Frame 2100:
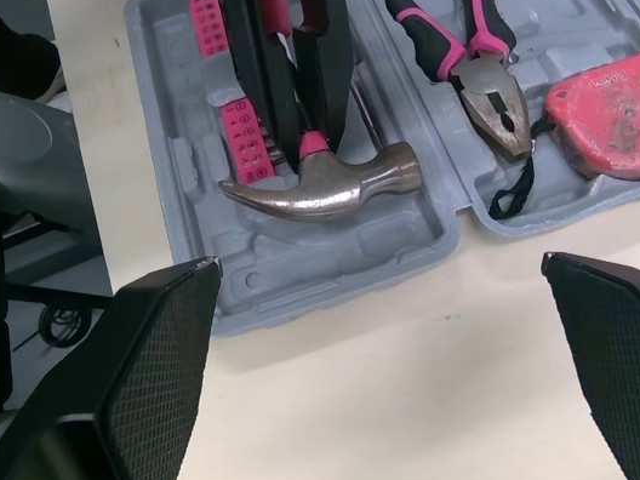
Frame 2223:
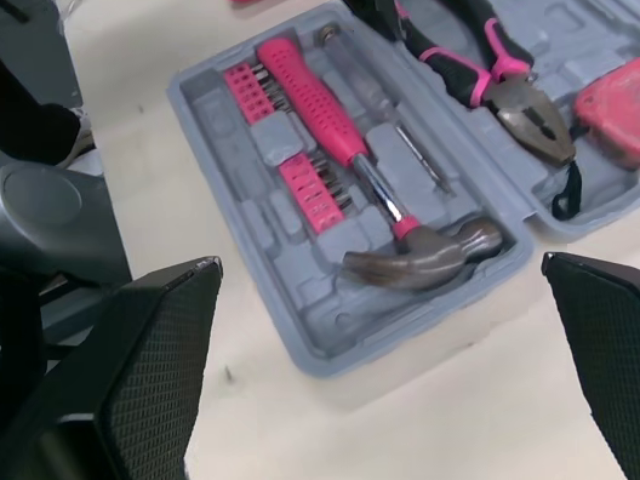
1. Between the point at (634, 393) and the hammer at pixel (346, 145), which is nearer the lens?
point at (634, 393)
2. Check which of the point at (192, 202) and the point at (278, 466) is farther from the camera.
point at (192, 202)
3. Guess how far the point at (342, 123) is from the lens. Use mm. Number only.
245
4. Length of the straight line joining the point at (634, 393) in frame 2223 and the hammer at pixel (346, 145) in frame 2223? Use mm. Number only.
186
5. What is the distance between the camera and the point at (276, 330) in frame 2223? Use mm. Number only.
219
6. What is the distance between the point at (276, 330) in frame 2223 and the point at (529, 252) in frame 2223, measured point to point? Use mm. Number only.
118
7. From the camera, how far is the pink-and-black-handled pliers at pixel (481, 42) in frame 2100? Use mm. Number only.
223
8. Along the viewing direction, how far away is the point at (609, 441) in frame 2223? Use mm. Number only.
78
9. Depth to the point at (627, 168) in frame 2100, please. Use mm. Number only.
195
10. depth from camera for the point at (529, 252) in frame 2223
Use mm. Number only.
204
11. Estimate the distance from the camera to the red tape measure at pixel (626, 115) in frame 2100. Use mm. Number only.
202
